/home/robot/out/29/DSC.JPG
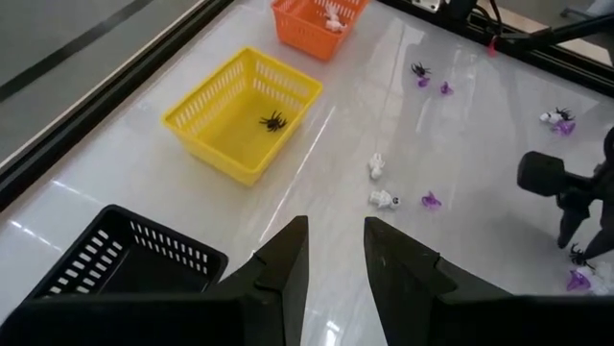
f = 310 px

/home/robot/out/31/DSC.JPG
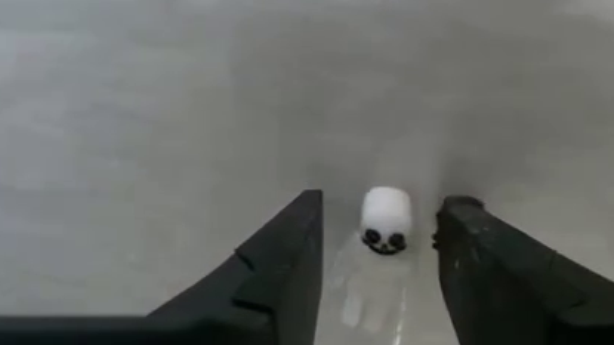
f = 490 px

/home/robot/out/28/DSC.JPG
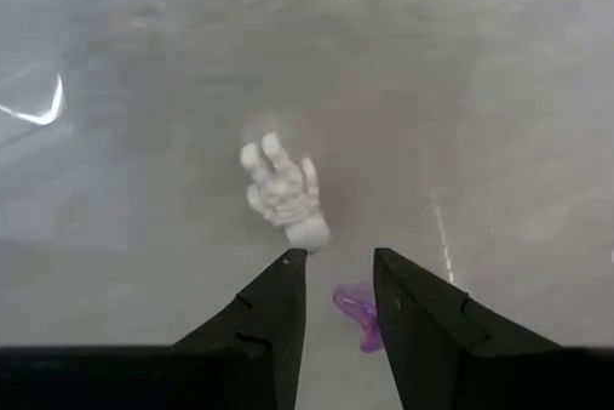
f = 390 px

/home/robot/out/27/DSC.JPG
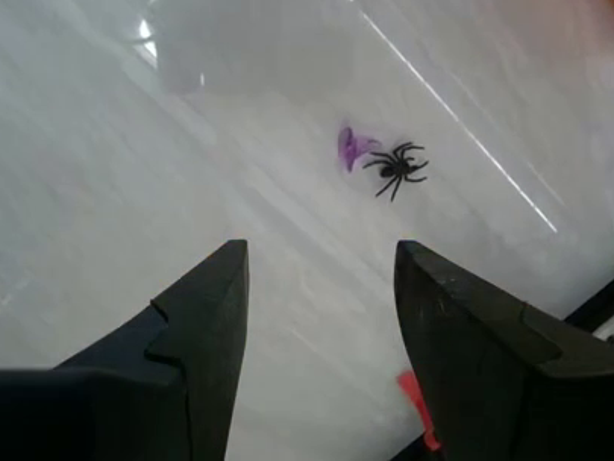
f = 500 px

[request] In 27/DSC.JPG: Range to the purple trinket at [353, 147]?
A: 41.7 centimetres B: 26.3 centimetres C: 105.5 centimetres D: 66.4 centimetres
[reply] B: 26.3 centimetres
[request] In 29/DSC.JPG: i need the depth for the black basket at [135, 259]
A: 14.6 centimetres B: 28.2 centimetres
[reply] B: 28.2 centimetres
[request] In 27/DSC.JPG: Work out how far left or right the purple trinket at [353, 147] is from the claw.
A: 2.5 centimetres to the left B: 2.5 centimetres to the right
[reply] B: 2.5 centimetres to the right
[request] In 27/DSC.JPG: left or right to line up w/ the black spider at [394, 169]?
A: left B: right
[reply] B: right
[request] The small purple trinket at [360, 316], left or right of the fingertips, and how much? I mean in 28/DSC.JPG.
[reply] 1.0 centimetres to the right
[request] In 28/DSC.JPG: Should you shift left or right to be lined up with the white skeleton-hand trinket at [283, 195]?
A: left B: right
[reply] A: left
